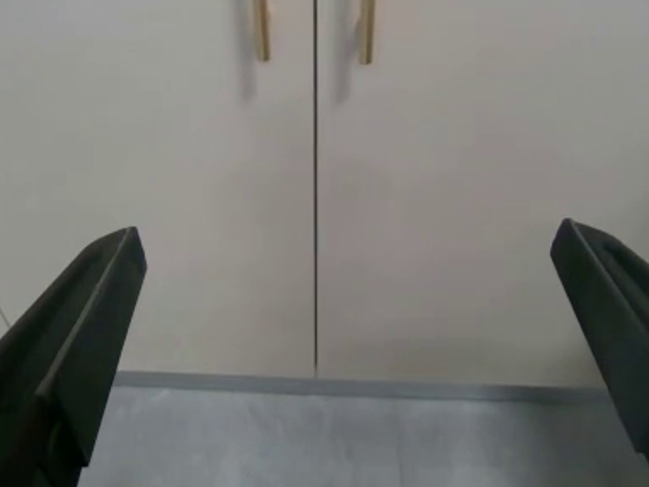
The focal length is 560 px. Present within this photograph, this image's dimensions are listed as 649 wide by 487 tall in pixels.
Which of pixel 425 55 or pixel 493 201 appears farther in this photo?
pixel 493 201

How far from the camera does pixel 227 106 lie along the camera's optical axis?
47.1 cm

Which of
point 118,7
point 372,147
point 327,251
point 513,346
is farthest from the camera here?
point 513,346

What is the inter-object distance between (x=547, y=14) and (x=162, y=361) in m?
0.563

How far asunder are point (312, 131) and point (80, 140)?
209 mm

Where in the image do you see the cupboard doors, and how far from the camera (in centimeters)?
(304,125), 48.0 centimeters

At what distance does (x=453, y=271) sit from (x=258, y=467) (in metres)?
0.367

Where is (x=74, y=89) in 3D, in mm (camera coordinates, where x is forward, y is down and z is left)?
(466, -129, 211)

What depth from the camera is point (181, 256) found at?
1.911ft

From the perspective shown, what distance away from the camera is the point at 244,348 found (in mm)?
675

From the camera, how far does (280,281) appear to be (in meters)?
0.602

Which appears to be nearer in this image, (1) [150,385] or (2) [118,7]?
(2) [118,7]

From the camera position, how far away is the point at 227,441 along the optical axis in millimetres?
735

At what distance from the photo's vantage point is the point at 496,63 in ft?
1.449

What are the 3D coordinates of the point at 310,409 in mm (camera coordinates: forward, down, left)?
(768, 232, 20)

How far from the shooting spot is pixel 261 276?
59.7 centimetres

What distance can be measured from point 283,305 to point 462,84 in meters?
0.306

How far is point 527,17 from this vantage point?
0.418 meters
